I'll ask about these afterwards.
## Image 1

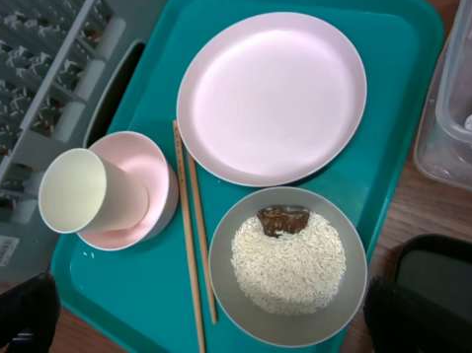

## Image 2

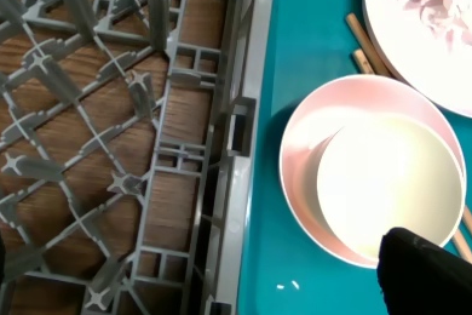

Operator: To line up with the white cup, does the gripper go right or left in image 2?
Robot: Right
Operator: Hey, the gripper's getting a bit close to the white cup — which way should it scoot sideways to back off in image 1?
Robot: Right
